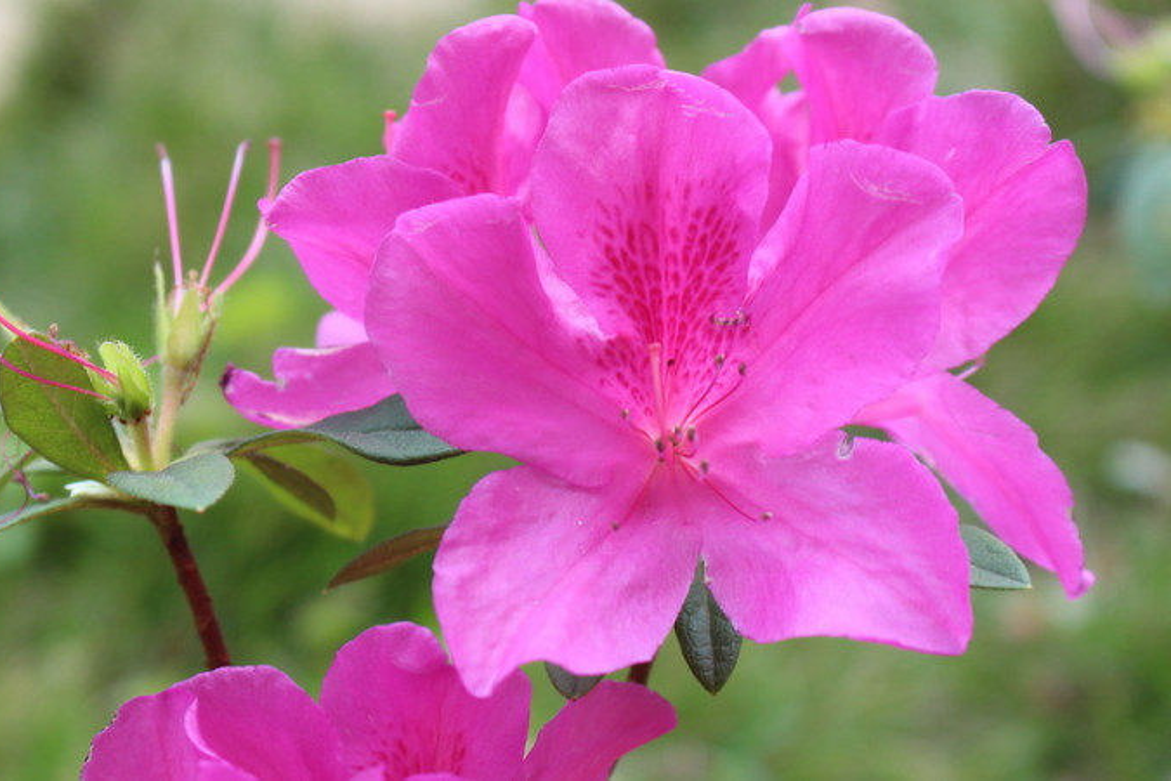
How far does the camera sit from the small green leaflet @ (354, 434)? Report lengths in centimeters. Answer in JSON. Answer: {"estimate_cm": 23.6}
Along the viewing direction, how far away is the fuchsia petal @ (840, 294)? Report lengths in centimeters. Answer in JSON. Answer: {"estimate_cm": 21.8}
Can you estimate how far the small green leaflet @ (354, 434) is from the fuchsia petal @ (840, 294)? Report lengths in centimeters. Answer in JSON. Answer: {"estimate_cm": 5.4}
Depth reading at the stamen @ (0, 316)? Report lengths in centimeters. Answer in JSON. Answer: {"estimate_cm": 24.1}
